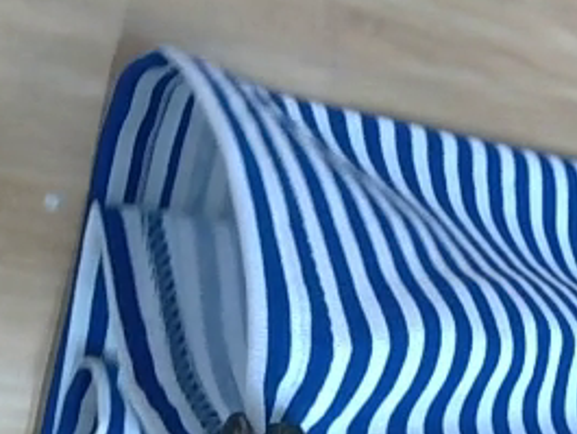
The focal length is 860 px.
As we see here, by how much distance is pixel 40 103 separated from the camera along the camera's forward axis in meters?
0.192

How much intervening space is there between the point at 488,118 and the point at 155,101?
10.0cm

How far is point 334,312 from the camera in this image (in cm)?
18.6

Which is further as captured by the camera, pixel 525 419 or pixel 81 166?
pixel 525 419

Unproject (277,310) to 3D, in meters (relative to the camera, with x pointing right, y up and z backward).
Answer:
(-0.002, -0.019, -0.174)

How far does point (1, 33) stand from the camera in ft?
0.609

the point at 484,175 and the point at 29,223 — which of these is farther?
the point at 484,175

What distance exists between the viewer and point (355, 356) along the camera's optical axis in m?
0.189

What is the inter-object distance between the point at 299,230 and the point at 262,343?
0.028 m

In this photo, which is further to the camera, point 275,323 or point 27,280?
point 27,280

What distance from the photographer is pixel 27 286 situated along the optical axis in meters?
0.198

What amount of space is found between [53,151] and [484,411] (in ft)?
0.433

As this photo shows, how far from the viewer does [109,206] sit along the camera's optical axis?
0.202 meters

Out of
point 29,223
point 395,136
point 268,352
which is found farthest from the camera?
point 395,136

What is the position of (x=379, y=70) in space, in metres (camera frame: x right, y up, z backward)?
(0.024, 0.037, -0.229)

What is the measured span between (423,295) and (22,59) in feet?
0.348

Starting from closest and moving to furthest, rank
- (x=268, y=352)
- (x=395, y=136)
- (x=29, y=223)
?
(x=268, y=352)
(x=29, y=223)
(x=395, y=136)

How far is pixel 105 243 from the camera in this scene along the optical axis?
0.662 feet

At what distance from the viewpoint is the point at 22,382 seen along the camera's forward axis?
202 mm

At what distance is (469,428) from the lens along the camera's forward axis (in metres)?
0.231

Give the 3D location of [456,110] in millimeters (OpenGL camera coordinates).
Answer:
(46, 29, -242)

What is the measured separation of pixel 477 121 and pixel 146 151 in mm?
98

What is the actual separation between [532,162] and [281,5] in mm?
90
